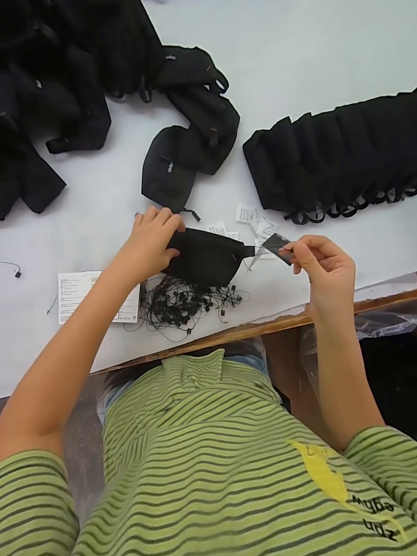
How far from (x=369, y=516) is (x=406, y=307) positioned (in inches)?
24.66

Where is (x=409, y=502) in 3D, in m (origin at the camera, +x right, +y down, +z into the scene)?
(0.185, 0.207, 0.215)

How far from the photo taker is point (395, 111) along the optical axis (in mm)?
466

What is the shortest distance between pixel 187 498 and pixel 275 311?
33.4 centimetres

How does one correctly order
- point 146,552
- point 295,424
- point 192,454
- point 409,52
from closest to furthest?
point 146,552, point 192,454, point 295,424, point 409,52

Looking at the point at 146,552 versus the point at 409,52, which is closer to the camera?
the point at 146,552

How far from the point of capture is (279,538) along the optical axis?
0.18m

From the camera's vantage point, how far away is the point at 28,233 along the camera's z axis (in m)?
0.44

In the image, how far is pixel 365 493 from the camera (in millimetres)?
212

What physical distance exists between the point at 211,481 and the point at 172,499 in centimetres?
3.8

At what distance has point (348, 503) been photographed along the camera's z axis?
0.655 ft

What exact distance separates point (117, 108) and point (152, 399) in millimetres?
584

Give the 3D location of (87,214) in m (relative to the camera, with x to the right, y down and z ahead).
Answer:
(-0.237, -0.124, 0.456)

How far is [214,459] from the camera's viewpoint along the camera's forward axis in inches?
9.59

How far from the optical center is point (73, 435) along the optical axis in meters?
1.07

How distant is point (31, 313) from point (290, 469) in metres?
0.47

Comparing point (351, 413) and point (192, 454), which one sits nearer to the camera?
point (192, 454)

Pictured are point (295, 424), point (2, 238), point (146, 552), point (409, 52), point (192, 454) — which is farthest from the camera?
point (409, 52)

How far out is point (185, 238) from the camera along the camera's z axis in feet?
1.39

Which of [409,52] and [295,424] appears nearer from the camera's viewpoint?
[295,424]

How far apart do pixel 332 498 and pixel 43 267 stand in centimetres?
52.4

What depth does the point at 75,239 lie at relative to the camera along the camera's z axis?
0.45 m

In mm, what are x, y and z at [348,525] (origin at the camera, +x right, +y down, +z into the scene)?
(111, 195, 184)
